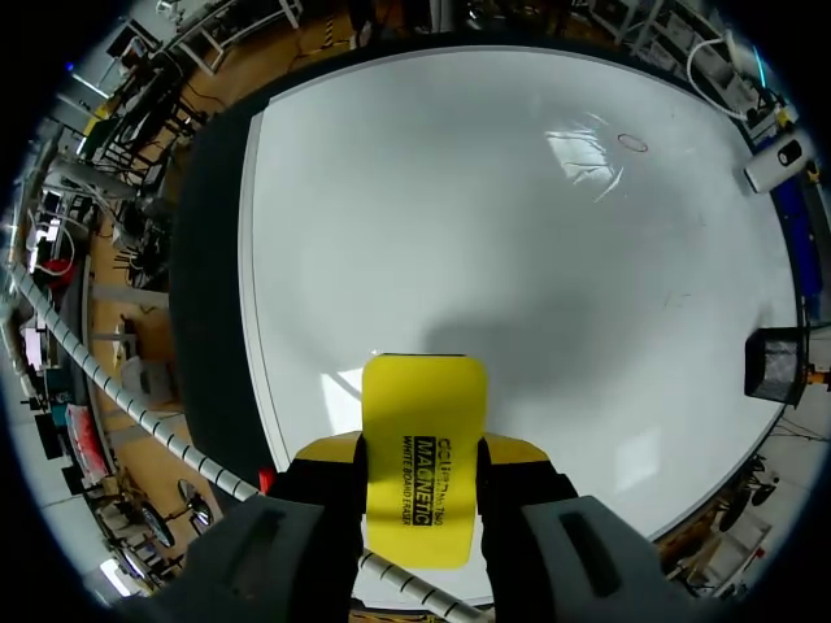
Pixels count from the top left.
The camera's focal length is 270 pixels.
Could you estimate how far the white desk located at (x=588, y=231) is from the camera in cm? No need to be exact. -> about 17cm
